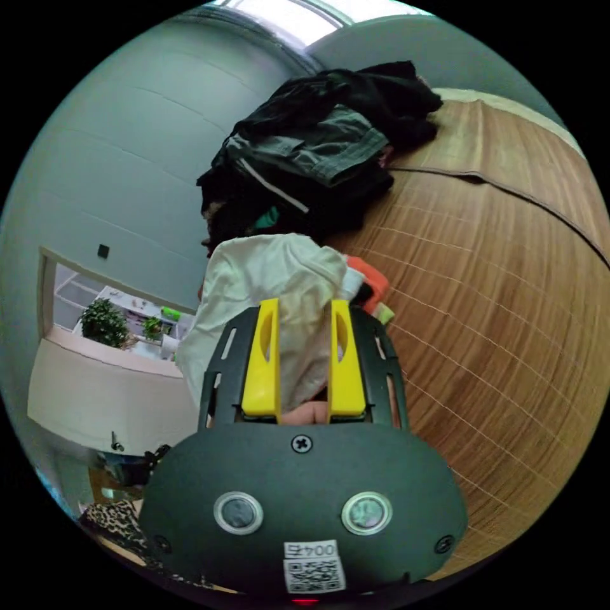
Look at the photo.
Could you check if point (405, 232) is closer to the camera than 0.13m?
no
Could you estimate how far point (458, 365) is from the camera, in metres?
0.201m
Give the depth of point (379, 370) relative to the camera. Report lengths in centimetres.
7.2cm
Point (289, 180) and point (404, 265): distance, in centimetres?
34.7cm
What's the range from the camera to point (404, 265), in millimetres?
298mm
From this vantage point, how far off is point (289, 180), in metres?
0.383m
